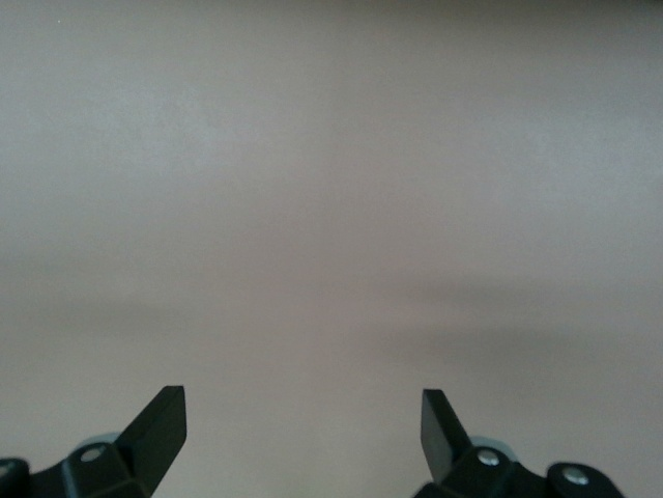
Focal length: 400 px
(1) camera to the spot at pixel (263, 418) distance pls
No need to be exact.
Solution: 0.62 meters
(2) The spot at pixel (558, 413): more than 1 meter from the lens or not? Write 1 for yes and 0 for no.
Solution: 0
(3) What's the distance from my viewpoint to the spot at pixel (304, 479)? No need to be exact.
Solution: 0.63 meters
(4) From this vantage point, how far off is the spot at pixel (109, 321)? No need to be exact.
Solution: 0.60 meters
